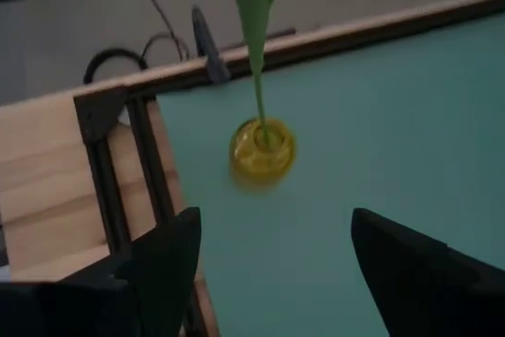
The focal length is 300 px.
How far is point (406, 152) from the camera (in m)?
0.391
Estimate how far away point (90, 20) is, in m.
1.369
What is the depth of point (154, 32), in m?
1.379
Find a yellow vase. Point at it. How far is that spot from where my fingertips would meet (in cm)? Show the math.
Where the fingertips would meet: pixel (280, 224), depth ≈ 11.0 cm
Yellow vase: pixel (262, 160), depth ≈ 27.7 cm
Ahead = object depth − fingertip depth = 27.7 − 11.0 = 16.7 cm
Right of the fingertips ≈ -0.1 cm
Down from the fingertips ≈ -2.9 cm
Total distance = √(ahead² + right² + down²) = √(16.7² + (-0.1)² + (-2.9)²) = 17.0 cm
